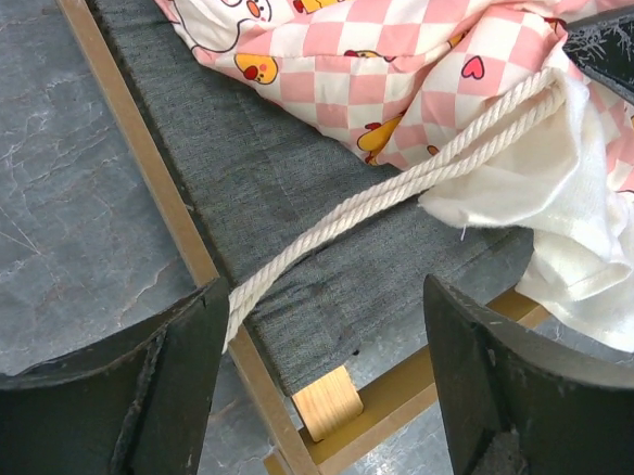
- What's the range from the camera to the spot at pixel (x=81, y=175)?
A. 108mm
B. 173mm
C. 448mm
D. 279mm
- D
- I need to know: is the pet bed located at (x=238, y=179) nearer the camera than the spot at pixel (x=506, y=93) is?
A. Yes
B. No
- B
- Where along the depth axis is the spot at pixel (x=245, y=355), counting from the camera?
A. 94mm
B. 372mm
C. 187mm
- C
